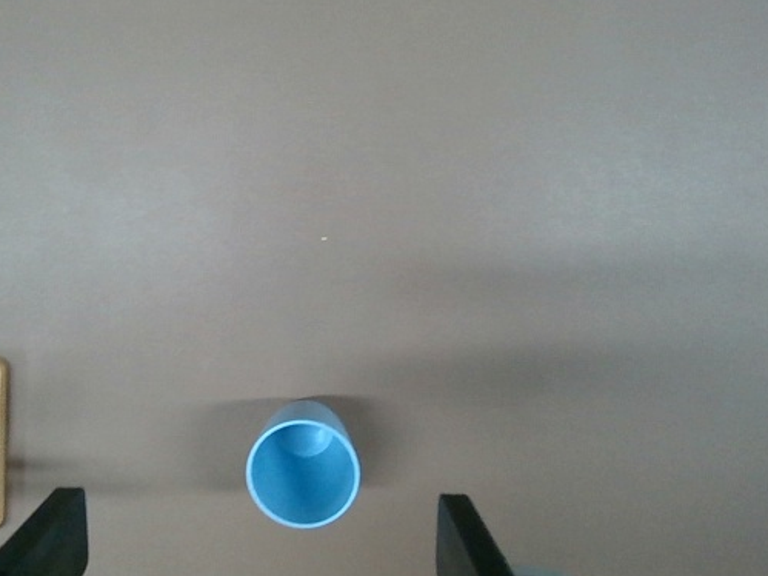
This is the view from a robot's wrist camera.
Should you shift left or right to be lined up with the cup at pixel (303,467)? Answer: right
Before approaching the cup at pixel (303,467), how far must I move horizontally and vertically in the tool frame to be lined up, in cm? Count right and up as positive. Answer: (1.3, -10.9)
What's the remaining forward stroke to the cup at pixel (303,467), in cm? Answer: 33.4
